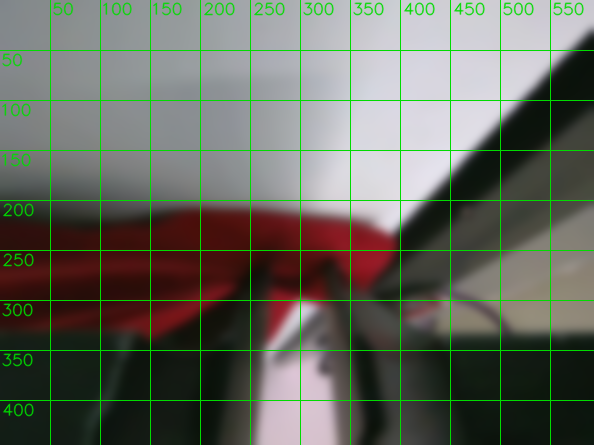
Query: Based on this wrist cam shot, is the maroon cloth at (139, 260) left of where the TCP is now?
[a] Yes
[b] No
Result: [a]
